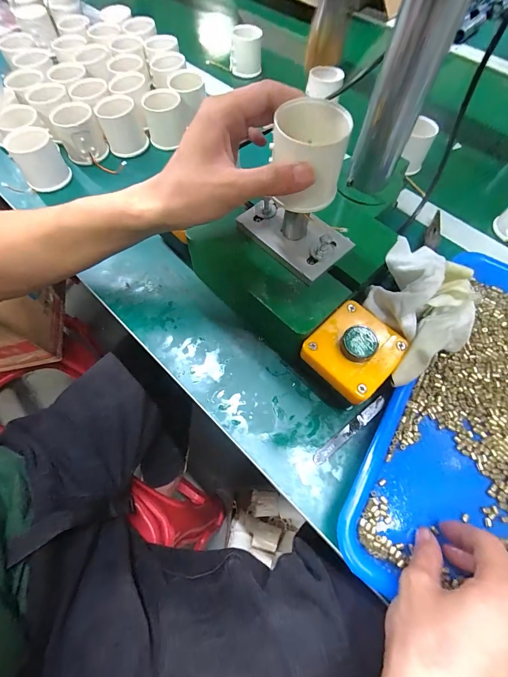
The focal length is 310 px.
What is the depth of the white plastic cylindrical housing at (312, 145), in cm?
21.8
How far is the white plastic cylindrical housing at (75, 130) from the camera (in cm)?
42.2
